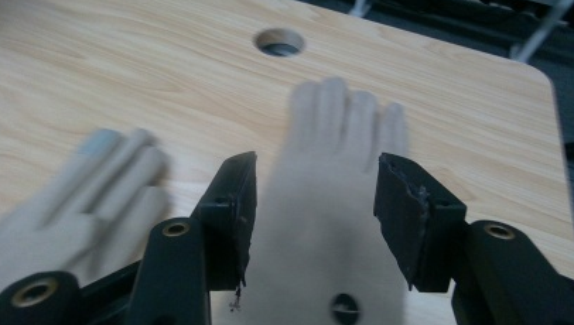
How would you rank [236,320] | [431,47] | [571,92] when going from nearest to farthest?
[236,320] → [431,47] → [571,92]

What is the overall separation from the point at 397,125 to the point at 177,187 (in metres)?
0.158

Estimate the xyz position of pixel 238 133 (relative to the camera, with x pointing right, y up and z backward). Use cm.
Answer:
(-3.6, 2.1, -22.5)

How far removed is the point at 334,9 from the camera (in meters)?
1.544

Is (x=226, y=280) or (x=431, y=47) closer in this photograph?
(x=226, y=280)

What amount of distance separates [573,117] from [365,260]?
1.501 meters

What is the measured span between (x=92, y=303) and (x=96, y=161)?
152 millimetres

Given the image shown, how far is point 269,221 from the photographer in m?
0.172

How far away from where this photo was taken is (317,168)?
19.1 centimetres

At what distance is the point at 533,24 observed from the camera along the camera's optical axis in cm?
159.8

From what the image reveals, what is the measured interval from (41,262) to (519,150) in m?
0.310

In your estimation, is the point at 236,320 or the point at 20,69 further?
the point at 20,69

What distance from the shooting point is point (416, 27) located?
149.8cm

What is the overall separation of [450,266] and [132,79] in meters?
0.262

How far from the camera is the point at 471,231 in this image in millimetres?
68

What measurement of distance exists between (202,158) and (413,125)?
16.2 cm

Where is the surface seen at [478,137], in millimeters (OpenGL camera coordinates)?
(149, 19, -238)

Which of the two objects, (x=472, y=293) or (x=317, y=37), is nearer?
(x=472, y=293)

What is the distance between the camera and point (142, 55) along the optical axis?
27.2 centimetres

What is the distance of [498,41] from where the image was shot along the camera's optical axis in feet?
4.843

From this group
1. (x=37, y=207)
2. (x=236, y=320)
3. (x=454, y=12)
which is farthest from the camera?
(x=454, y=12)

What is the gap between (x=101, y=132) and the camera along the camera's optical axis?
201 millimetres

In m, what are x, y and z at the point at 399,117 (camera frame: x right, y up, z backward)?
(0.083, 0.033, -0.226)
